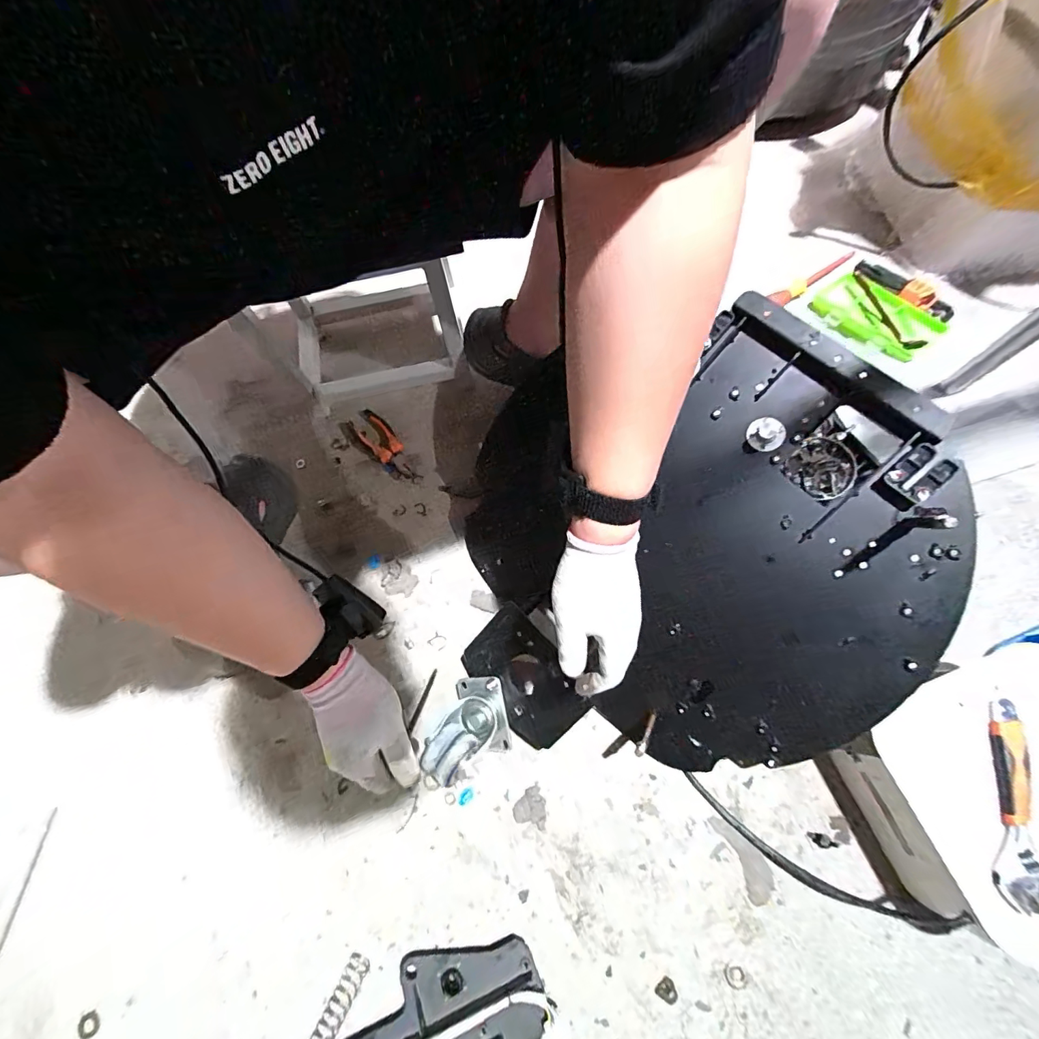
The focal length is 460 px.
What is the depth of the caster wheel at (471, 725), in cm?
56.4
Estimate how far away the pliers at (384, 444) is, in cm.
75.8
